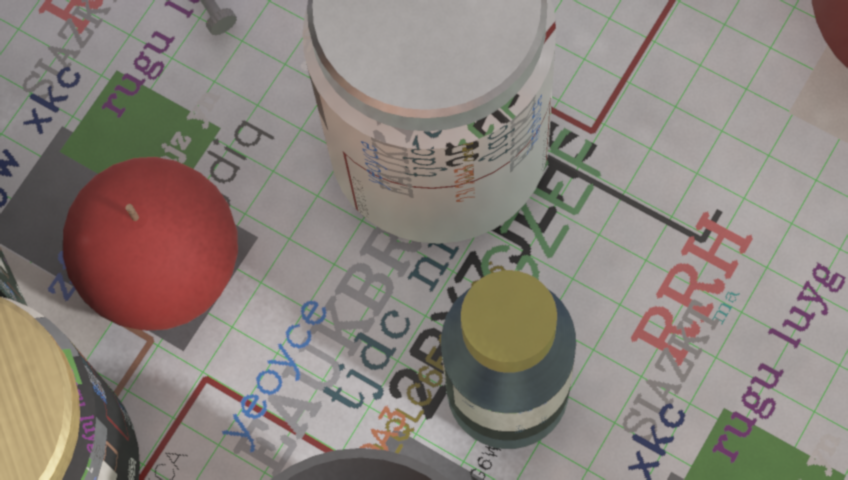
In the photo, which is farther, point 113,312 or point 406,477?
point 113,312

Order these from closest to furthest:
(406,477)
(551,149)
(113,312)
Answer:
(406,477) < (113,312) < (551,149)

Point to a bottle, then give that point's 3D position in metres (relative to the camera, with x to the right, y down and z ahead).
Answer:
(508, 359), at (0.026, 0.037, 0.558)

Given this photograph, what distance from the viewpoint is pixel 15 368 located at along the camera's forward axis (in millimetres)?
558

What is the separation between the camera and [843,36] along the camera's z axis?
67.2 centimetres

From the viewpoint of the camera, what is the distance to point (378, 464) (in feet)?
1.816

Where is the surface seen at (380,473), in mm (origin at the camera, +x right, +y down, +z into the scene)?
(-14, 73, 561)

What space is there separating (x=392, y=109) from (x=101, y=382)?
0.141 metres

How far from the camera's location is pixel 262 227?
67.6cm

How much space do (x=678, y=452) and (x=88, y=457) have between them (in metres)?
0.210

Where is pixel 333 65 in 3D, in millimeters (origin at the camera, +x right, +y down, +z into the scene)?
(-28, -55, 564)

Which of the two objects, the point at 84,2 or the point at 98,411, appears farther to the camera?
the point at 84,2

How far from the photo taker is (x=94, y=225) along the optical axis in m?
0.621

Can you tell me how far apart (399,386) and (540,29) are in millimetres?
156

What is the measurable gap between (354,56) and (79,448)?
0.151 meters

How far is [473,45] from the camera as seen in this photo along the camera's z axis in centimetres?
56.4

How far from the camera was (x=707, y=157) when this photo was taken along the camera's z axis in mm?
678

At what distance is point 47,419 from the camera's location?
1.814ft
